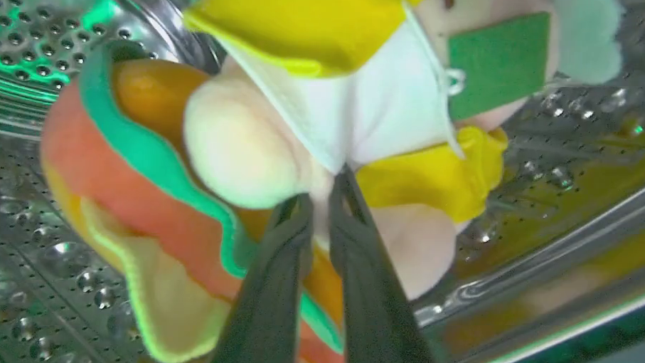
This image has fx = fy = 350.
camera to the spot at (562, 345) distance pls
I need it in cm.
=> Around 11.9 cm.
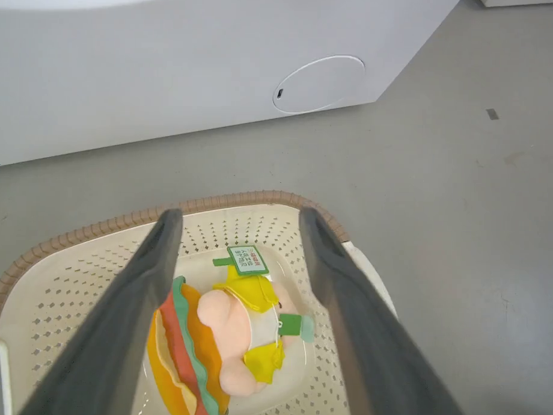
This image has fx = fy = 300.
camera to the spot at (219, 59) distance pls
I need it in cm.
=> Around 27.1 cm.
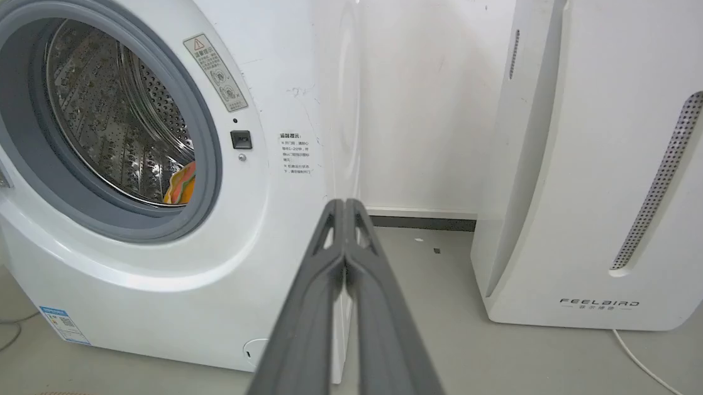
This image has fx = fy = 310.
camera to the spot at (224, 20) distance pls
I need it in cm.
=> Around 26.8 cm.
